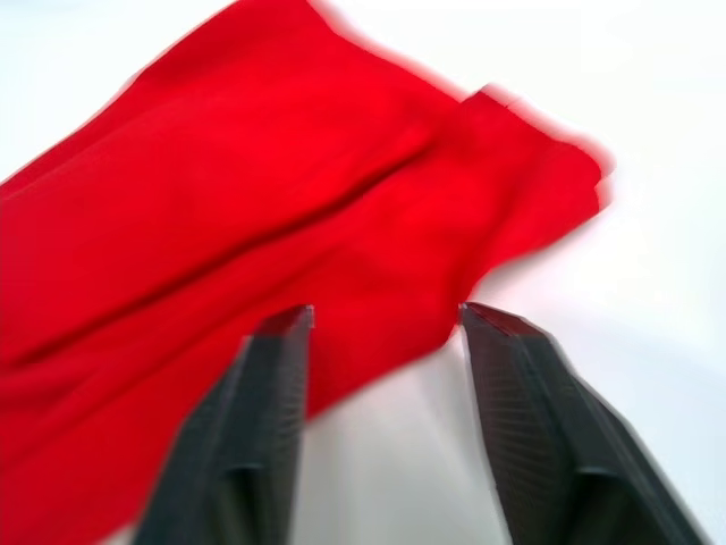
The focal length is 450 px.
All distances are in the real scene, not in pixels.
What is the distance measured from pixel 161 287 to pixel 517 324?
98 millimetres

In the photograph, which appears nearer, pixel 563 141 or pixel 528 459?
pixel 528 459

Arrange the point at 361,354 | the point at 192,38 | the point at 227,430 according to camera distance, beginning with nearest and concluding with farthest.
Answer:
the point at 227,430 < the point at 361,354 < the point at 192,38

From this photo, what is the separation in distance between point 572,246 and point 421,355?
54mm

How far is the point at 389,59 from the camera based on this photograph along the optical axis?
6.55 inches

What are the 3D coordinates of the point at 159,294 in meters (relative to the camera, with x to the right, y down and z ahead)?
(-0.059, 0.007, 0.128)

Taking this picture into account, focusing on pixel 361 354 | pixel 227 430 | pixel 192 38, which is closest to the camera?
pixel 227 430

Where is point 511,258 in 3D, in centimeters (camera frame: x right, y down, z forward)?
(3.7, -0.3, 11.2)

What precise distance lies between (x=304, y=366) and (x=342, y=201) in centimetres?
6.0

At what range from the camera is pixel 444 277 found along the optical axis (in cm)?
11.3

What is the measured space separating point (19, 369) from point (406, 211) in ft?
0.382

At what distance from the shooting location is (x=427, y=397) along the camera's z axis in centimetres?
10.6

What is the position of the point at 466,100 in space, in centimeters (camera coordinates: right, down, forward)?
(3.2, -5.3, 13.7)

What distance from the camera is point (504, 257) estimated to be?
0.112 m

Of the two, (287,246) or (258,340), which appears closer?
(258,340)

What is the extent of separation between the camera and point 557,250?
0.124 metres

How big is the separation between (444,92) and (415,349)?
87 millimetres

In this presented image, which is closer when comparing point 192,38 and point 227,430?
point 227,430

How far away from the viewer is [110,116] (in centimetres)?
17.0

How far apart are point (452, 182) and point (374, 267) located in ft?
0.114

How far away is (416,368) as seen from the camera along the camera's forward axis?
4.22 inches

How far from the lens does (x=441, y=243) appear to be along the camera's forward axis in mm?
119

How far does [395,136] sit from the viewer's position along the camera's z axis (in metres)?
0.140
